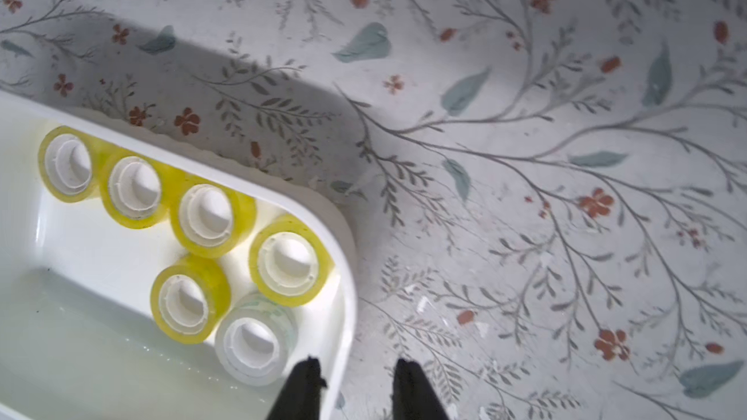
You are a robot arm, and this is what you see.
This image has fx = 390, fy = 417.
What's the spacing between the jaw tips and the tape roll seen at (257,332)?
7.0 inches
